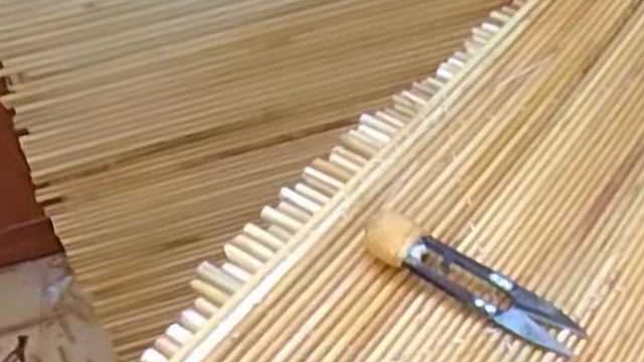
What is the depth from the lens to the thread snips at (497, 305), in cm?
33.8
